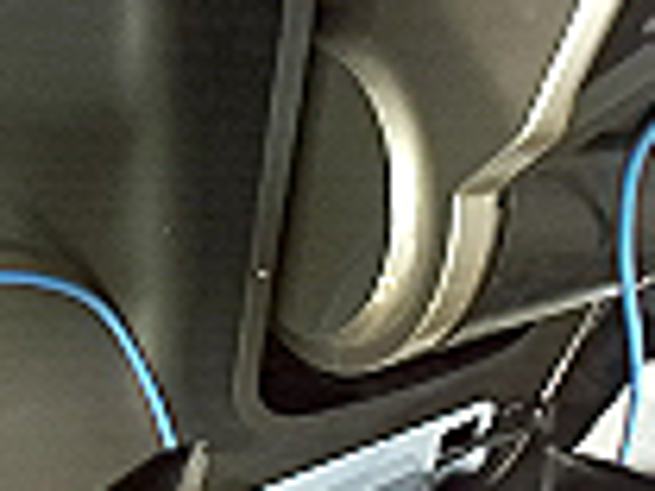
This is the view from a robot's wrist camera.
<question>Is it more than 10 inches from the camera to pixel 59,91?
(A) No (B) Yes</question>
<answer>(A)</answer>
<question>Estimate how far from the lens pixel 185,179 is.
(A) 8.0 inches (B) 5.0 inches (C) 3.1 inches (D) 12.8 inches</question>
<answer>(A)</answer>
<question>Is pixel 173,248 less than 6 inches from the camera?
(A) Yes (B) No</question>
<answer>(B)</answer>
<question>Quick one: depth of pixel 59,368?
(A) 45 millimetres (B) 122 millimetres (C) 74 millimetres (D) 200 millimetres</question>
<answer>(D)</answer>
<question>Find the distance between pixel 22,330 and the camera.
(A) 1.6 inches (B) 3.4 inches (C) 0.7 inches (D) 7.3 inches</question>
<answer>(D)</answer>
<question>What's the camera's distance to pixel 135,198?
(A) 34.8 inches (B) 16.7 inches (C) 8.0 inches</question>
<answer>(C)</answer>
